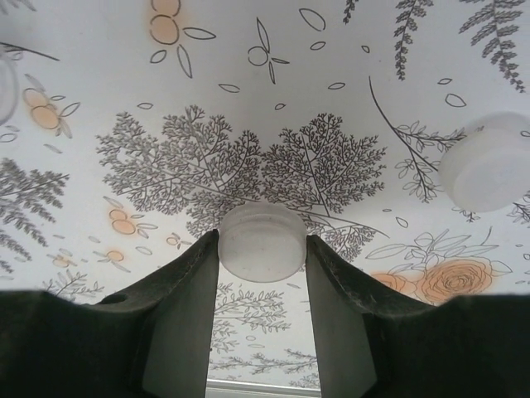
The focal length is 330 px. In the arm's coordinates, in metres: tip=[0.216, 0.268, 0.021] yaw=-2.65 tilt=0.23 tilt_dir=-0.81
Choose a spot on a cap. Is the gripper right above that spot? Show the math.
Cap: pixel (262, 235)
Where the gripper would land: (262, 239)
Offset right in the image: about 0.001 m
Offset up in the image: about 0.012 m
Image right, in the arm's axes = (cos(yaw), sin(yaw)) = (cos(-2.65), sin(-2.65)) = (-0.882, -0.472)
Image up, in the arm's axes = (-sin(yaw), cos(yaw)) = (0.472, -0.882)
Move = offset right * image right + offset up * image up = 0.001 * (-0.882, -0.472) + 0.012 * (0.472, -0.882) = (0.005, -0.011) m
New position = tip + move = (0.216, 0.268) + (0.005, -0.011) = (0.221, 0.257) m
Length of the move = sqrt(0.005^2 + (-0.011)^2) = 0.012 m
Lined up (within 0.02 m)? 0.012 < 0.02, so yes
